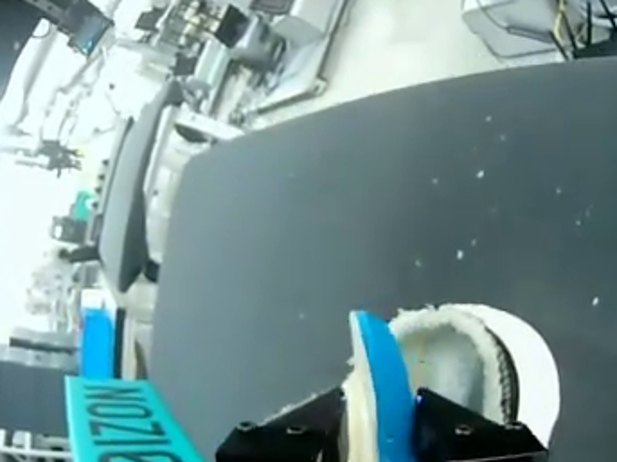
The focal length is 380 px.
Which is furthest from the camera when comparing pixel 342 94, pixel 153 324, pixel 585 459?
pixel 342 94

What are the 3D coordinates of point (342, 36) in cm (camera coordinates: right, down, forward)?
(13.1, -96.1, 170.4)

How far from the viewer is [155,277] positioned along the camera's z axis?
120.0 centimetres

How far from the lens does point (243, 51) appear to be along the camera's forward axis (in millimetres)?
1973

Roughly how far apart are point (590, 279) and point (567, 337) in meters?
0.026

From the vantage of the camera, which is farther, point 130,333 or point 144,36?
point 144,36

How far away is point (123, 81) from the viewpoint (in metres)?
3.451

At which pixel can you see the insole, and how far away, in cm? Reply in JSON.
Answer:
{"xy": [378, 383], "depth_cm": 9.8}

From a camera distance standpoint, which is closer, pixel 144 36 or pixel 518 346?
pixel 518 346

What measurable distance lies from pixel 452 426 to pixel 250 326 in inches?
10.32

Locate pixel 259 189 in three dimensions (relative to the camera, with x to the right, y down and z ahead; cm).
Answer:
(-4.8, -4.0, 36.8)

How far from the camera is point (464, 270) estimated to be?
17.3 centimetres

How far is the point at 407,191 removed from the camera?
21.5 centimetres

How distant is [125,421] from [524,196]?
515 millimetres

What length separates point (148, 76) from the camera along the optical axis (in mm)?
3554

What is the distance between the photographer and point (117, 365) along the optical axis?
1206 millimetres

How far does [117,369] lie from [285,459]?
1408 mm

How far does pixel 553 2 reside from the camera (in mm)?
606
